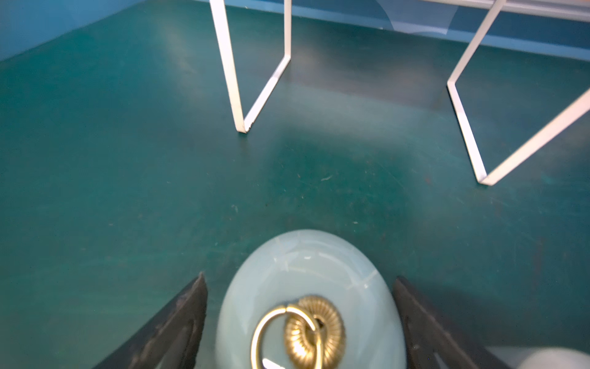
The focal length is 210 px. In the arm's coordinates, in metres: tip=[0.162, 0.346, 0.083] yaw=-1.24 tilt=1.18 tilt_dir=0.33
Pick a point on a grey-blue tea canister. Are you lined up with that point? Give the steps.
Grey-blue tea canister: pixel (306, 272)
Going straight down, the gripper lands at: (295, 294)
Gap right in the picture ≈ 0.004 m
Gap up in the picture ≈ 0.003 m
Picture right, in the arm's axes = (cos(yaw), sin(yaw)) = (cos(-1.24), sin(-1.24)) = (0.325, -0.946)
Picture up, in the arm's axes = (-sin(yaw), cos(yaw)) = (0.946, 0.325)
Move = gap right × picture right + gap up × picture up = 0.004 × (0.325, -0.946) + 0.003 × (0.946, 0.325) = (0.004, -0.003) m
Target = tip + move = (0.162, 0.346) + (0.004, -0.003) = (0.166, 0.343) m
Length of the move = √(0.004² + (-0.003)²) = 0.005 m
Lined up (within 0.02 m)? 0.005 < 0.02, so yes
